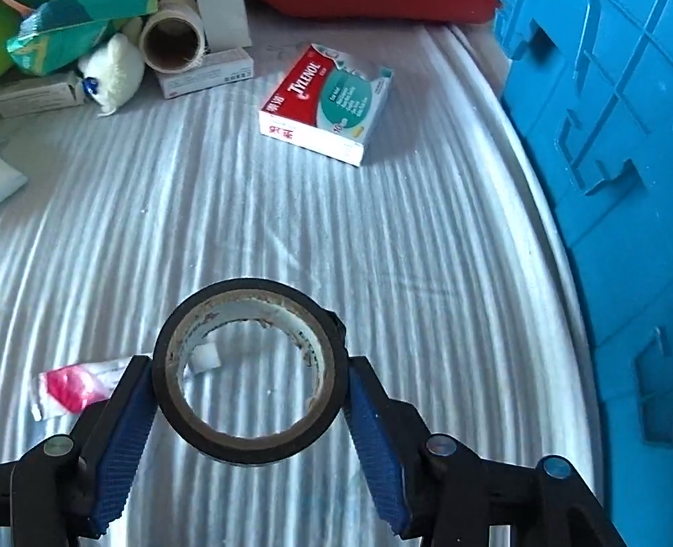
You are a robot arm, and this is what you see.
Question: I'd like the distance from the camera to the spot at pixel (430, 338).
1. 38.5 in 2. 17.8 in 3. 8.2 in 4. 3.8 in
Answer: 3.

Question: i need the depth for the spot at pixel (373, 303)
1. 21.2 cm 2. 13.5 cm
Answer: 1.

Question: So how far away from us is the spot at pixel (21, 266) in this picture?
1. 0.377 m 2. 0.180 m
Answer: 2.

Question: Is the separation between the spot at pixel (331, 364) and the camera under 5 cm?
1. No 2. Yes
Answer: 1.

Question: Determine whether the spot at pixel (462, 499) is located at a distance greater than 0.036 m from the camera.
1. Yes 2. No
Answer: 1.

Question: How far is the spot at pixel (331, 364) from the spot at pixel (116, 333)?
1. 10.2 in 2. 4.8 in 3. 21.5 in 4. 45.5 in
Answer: 2.

